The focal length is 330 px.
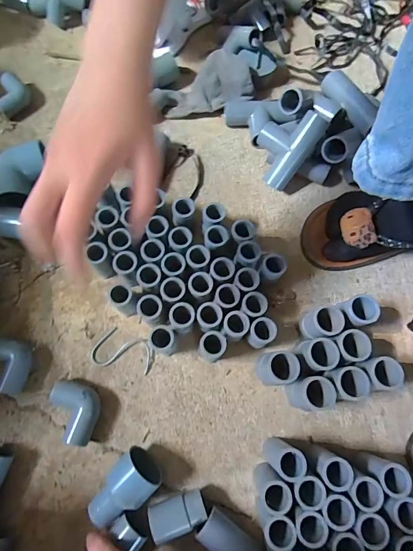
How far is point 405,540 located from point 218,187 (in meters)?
0.432

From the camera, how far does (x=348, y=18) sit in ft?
1.940

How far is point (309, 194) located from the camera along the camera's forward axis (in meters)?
0.485

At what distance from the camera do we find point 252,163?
0.498 m

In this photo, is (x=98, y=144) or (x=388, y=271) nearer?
(x=98, y=144)

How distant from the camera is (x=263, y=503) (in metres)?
0.316

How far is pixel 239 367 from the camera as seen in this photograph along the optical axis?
40.7 cm

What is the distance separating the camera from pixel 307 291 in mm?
441

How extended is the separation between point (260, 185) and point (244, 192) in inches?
1.01

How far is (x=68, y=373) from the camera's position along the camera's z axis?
1.311ft

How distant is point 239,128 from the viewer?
51.4 centimetres

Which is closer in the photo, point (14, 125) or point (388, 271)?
point (388, 271)

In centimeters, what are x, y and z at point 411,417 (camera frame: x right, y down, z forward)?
(23.8, 16.4, 40.0)

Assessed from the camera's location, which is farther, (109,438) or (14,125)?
(14,125)

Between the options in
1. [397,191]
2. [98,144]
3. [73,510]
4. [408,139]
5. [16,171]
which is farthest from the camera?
[16,171]

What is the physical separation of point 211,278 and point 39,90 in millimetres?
444

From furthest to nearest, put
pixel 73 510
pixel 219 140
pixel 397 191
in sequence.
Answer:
pixel 219 140, pixel 73 510, pixel 397 191

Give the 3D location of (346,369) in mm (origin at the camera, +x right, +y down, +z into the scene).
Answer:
(146, 99, 357)

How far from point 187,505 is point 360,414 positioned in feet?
0.717

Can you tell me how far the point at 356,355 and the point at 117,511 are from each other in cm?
29.2

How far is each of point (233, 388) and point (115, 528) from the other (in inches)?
7.25

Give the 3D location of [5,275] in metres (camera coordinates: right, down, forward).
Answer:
(-0.266, 0.000, 0.435)

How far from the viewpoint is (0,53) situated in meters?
0.552
